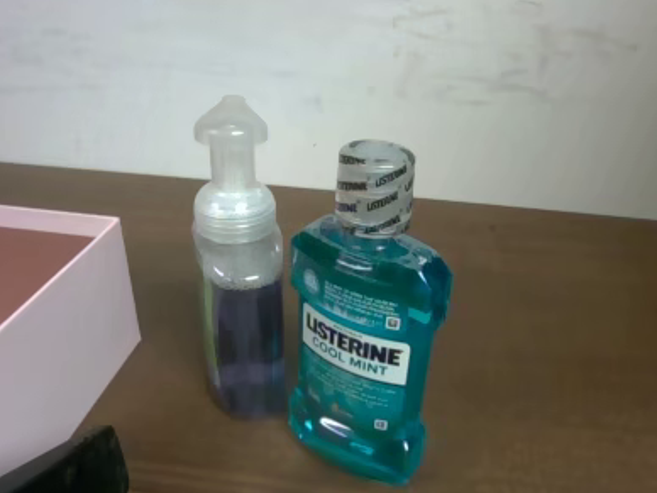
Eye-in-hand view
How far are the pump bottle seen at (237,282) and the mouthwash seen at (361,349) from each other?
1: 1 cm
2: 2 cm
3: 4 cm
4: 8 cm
4: 8 cm
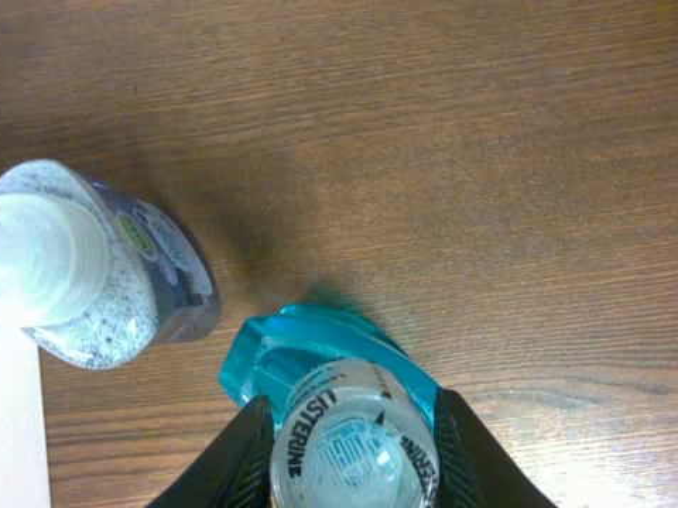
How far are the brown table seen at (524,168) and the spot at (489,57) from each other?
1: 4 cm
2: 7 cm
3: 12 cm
2: 7 cm
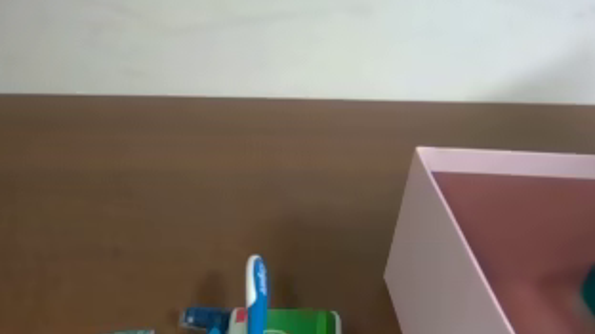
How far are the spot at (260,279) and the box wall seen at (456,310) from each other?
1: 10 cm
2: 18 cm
1: 10 cm
